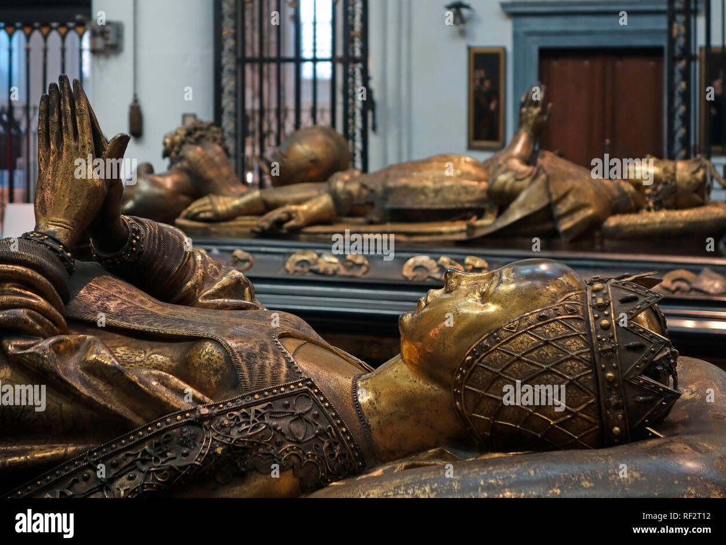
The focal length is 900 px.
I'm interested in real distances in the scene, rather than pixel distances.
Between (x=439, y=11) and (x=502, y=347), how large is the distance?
8367 mm

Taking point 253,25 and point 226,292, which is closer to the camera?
point 226,292

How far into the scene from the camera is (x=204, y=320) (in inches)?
74.2

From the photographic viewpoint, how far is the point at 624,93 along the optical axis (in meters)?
9.62

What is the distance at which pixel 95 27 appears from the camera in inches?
336

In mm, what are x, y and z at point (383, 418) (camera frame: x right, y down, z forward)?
(39, 284, 1762)

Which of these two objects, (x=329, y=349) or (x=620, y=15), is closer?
(x=329, y=349)

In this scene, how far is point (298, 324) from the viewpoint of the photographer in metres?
1.99

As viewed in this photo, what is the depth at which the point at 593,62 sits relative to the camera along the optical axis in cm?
966

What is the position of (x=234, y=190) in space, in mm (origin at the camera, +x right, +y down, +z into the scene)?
(-766, -491, 5379)

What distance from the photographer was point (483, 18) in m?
9.44

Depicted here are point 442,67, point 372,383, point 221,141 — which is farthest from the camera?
point 442,67

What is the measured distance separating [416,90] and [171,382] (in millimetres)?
8216

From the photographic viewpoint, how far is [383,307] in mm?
3947

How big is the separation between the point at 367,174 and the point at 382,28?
491 cm

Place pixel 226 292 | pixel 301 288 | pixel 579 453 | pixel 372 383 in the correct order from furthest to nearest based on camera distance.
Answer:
pixel 301 288 → pixel 226 292 → pixel 372 383 → pixel 579 453

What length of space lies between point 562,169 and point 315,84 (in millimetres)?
4387

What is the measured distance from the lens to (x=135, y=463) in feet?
5.31

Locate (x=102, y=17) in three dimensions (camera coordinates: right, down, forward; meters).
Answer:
(-2.51, -2.45, 8.68)

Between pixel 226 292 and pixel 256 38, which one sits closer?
pixel 226 292

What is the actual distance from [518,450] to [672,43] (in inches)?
195

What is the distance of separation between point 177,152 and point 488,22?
503cm

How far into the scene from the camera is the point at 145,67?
28.6 ft
